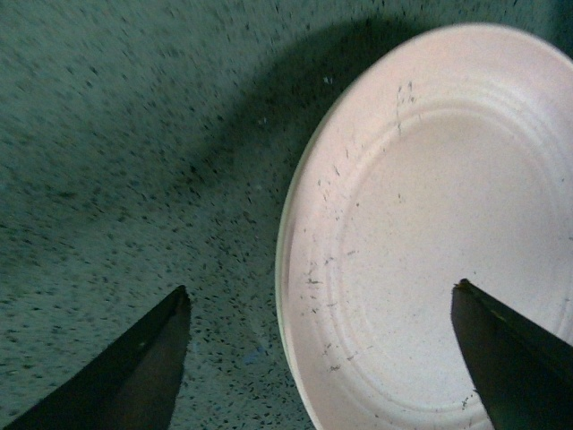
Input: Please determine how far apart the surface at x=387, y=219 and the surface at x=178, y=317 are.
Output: Approximately 11.7 centimeters
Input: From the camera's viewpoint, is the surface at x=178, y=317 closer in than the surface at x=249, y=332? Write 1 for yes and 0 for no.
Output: 1
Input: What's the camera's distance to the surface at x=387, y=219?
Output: Approximately 17.6 centimeters
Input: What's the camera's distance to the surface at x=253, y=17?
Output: Approximately 16.2 centimeters
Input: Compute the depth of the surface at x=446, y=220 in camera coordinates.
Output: Approximately 18.9 centimeters
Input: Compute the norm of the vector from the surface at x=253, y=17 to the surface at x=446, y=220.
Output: Approximately 13.9 centimeters
